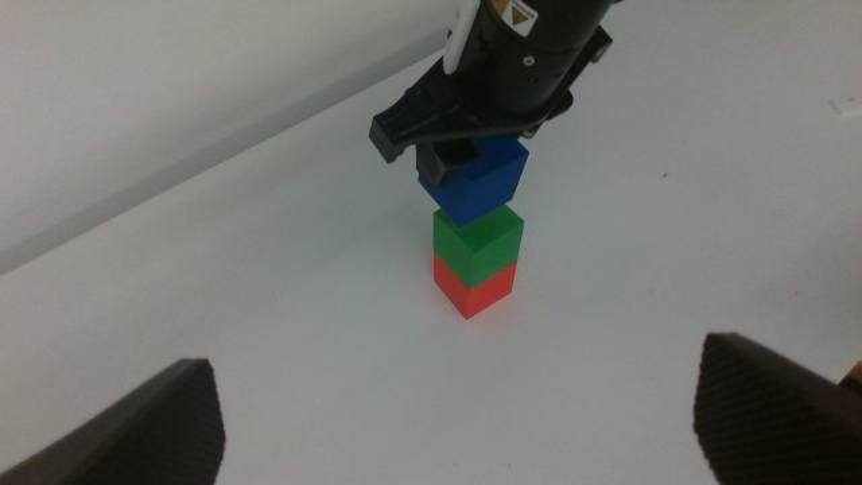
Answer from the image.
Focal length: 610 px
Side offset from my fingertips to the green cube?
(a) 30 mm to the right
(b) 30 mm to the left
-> a
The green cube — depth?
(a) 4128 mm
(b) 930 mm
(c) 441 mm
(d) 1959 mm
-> c
